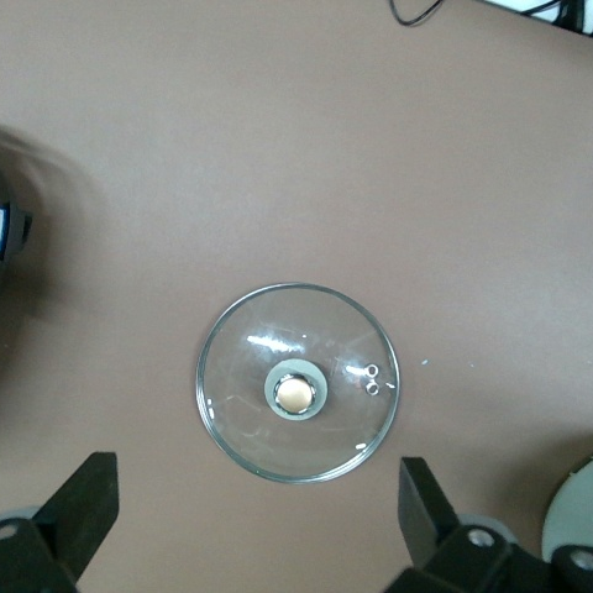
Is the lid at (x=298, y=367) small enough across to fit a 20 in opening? yes
